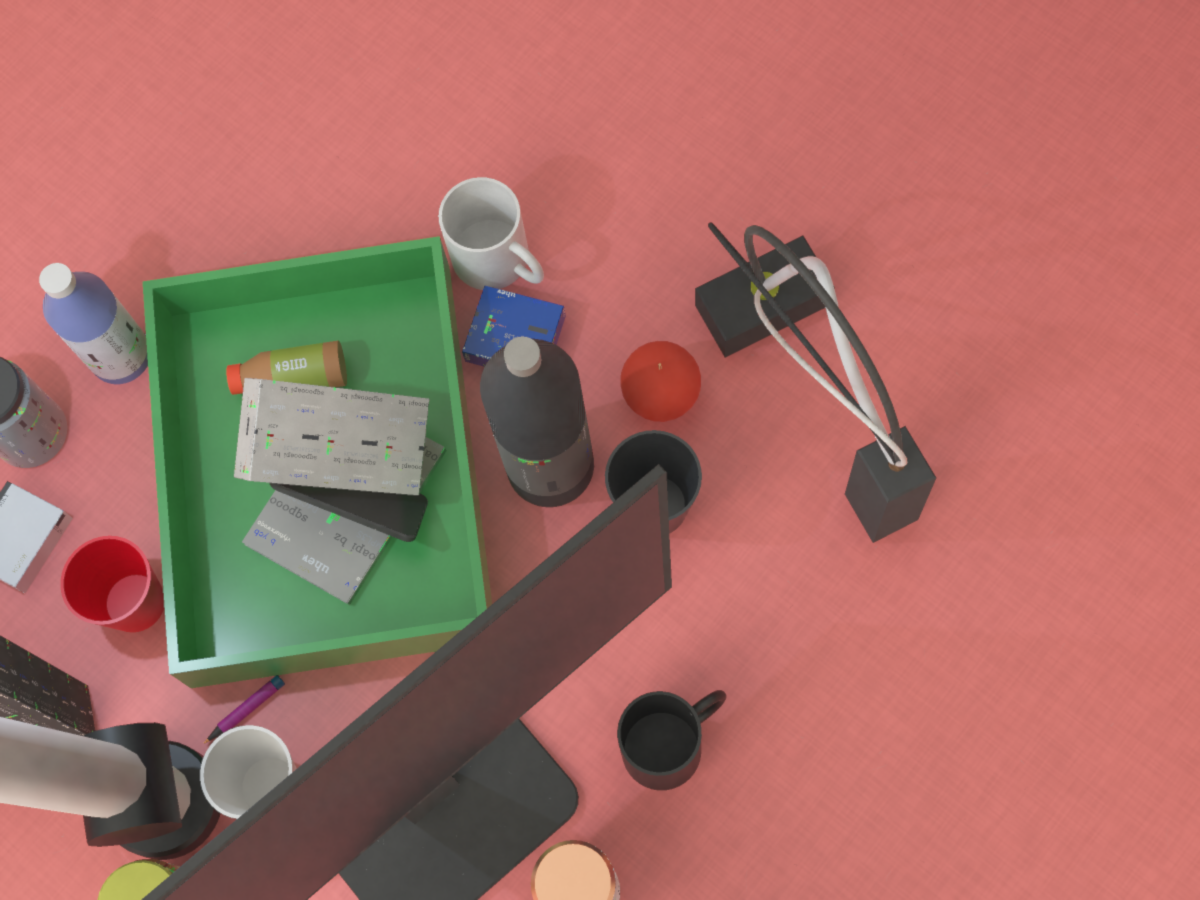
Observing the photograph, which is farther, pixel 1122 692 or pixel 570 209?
pixel 570 209

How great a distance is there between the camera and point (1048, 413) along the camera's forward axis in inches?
70.43

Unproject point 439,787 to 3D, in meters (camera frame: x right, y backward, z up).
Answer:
(-0.145, -1.635, -0.306)

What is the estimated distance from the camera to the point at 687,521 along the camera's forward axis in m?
1.774

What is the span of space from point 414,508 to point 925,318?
1.799ft

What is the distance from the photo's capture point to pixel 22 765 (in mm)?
1366

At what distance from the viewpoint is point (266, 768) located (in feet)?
5.628

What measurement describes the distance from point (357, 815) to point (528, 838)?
0.911ft

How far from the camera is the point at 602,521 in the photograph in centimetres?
128.2

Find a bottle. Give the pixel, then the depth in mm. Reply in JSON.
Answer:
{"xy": [93, 324], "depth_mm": 1716}

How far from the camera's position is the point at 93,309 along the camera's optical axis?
170.9 centimetres

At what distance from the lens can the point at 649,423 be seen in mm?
1807

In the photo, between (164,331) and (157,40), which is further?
(157,40)

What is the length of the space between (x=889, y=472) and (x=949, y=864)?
0.368m

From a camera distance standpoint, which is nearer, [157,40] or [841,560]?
[841,560]

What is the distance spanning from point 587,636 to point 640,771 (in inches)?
5.98

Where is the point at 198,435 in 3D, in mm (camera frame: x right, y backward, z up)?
(-406, -1824, 15)

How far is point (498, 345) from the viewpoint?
5.936 feet
